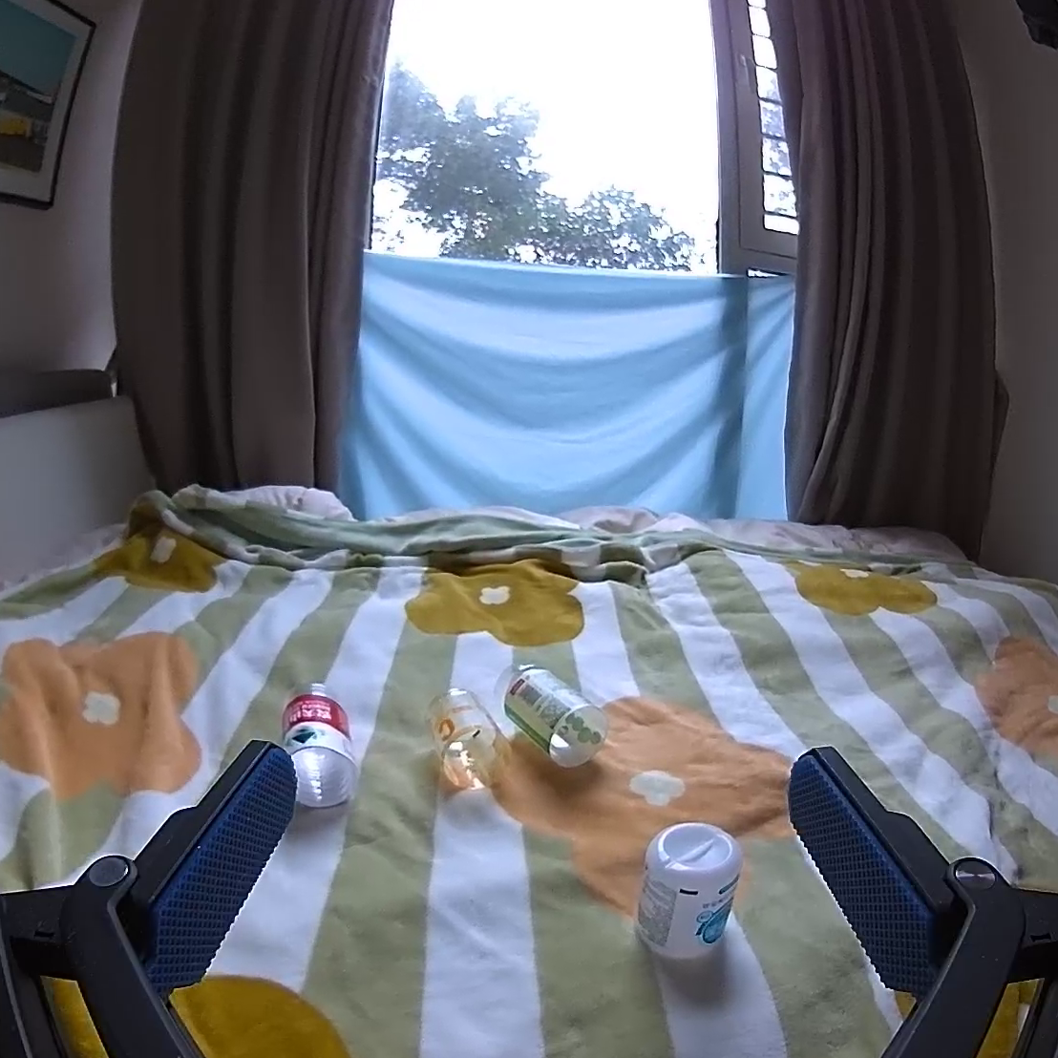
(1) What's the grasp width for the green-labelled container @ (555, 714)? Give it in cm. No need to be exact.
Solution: 6 centimetres.
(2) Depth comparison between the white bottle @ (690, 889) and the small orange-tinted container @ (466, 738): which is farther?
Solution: The small orange-tinted container.
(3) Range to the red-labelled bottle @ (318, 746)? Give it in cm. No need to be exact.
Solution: 43 centimetres.
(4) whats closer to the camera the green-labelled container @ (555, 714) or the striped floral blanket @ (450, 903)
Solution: The striped floral blanket.
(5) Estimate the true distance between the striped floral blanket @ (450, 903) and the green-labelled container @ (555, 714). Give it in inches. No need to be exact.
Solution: 8 inches.
